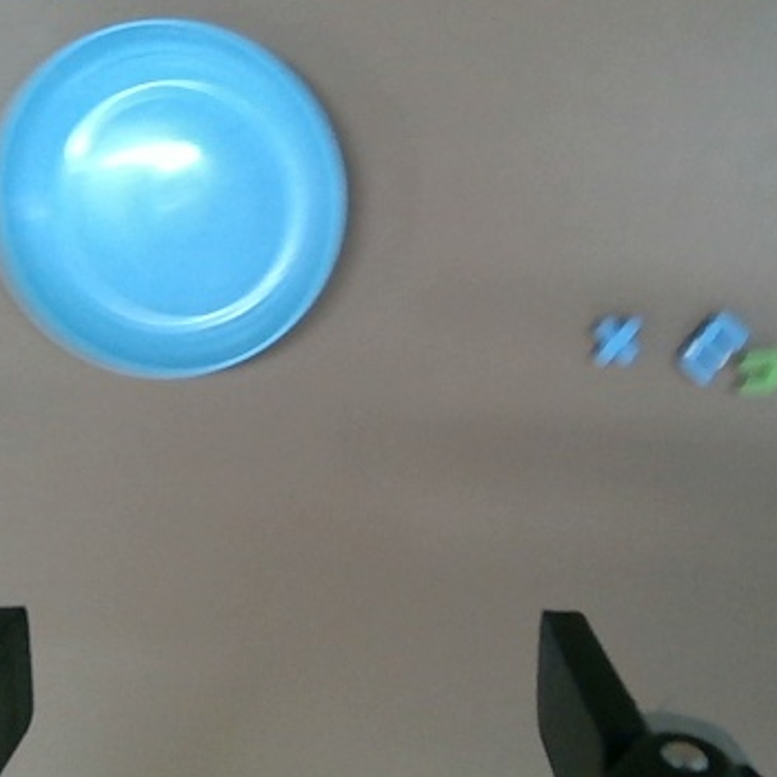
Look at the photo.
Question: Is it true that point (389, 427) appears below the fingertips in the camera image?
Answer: No

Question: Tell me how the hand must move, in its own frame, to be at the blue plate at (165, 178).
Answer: Left 9 cm, up 12 cm, forward 35 cm

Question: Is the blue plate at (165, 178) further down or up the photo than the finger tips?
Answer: Up

